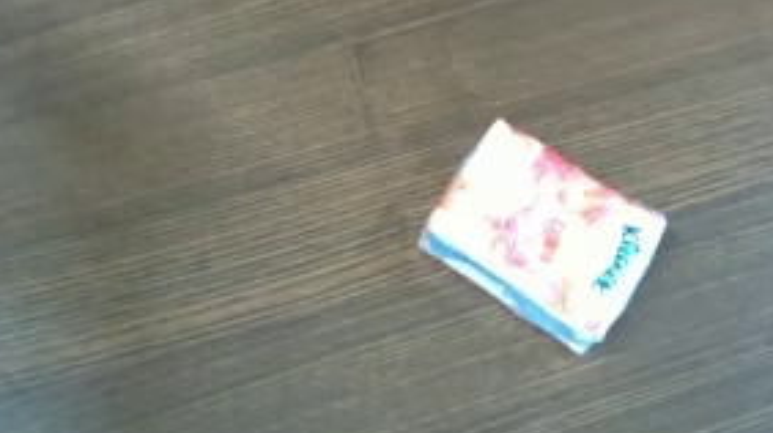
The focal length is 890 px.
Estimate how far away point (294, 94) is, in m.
0.357
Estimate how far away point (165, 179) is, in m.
0.340
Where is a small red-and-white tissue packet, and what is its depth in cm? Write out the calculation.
Pixel: (535, 228)
Opposite edges: (452, 181), (632, 291)
Apparent span = √((632 - 452)² + (291 - 181)²) = 211 px
Actual span ≈ 7.4 cm
Distance from the camera = focal length · actual span / apparent span = 890 · 7.4 / 211 = 31.2 cm
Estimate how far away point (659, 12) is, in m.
0.381
